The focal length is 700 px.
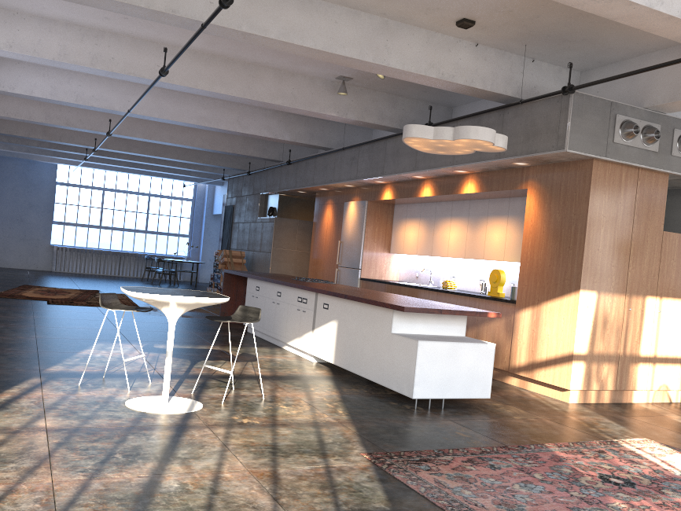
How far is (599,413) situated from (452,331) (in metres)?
1.77

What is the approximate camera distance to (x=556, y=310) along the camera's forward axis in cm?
782

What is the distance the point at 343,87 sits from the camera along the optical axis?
399 inches

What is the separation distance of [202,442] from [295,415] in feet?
3.95

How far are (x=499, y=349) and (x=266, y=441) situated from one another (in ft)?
14.8

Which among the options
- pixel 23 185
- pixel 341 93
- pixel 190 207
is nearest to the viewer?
pixel 341 93

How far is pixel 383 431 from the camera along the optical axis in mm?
5553

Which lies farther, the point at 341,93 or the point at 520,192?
the point at 341,93

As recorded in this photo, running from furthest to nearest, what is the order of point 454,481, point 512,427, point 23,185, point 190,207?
point 190,207 → point 23,185 → point 512,427 → point 454,481

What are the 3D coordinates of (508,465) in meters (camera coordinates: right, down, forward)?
(1.19, 1.49, 4.86)

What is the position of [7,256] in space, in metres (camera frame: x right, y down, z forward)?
(-10.85, 0.05, 23.28)

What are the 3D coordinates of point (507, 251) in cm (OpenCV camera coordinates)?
(234, -6, 963)

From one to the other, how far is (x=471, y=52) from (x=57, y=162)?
17687 mm

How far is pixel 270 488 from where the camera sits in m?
3.99

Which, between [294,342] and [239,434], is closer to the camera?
[239,434]

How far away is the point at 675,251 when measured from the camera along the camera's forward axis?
8.10 metres

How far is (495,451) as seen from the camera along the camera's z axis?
521 centimetres

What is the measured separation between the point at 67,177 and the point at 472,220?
1771 cm

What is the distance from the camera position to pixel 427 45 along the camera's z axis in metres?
7.73

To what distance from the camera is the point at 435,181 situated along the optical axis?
34.5ft

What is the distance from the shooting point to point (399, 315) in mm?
7018

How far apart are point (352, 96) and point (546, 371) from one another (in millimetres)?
5100

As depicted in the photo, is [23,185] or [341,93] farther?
[23,185]
